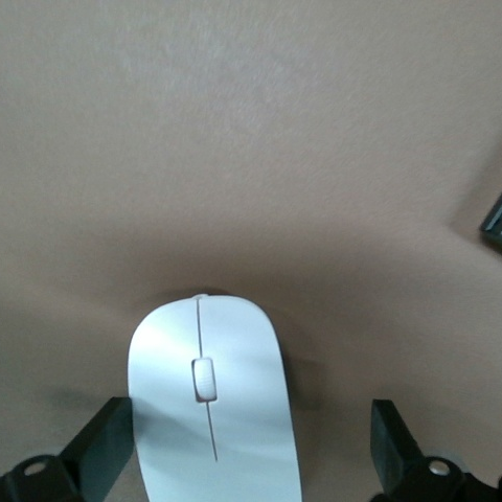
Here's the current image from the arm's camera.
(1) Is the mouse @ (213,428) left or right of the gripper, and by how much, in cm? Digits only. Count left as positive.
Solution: +1.3
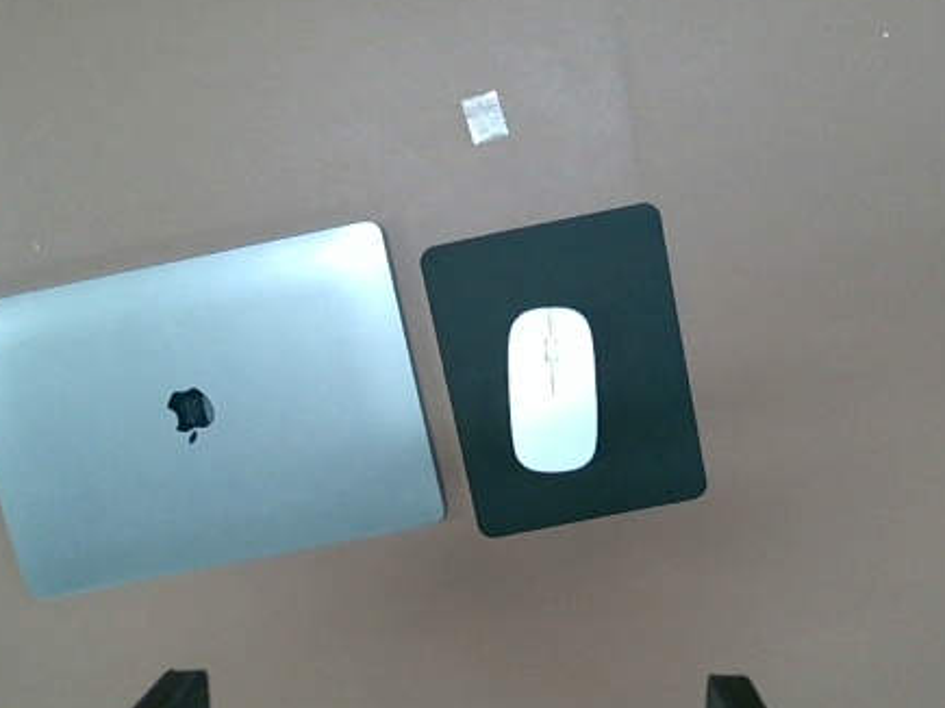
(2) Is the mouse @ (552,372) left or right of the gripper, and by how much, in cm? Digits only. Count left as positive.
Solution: -3.6
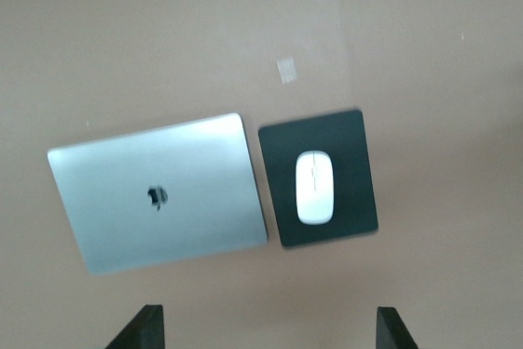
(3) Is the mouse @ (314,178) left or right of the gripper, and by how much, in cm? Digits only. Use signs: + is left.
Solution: -4.2
